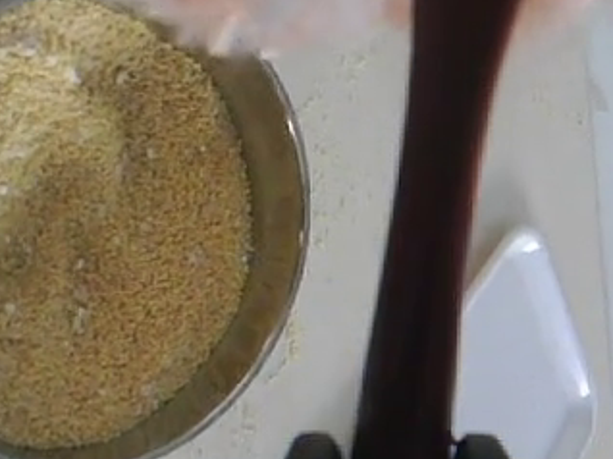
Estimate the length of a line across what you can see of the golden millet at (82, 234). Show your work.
Physical size ≈ 12.5 cm
Endpoints: (74, 444), (93, 0)
Size in pixels = sqrt((93 - 74)^2 + (444 - 0)^2) = 444 px
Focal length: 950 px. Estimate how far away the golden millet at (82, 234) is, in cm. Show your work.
Depth = focal length * physical size / size in pixels = 950 * 12.5 / 444 = 26.7 cm
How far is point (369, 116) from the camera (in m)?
0.439
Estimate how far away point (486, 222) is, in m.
0.531
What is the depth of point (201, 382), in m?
0.305
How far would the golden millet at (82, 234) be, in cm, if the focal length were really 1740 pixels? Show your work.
Depth = focal length * physical size / size in pixels = 1740 * 12.5 / 444 = 49.0 cm
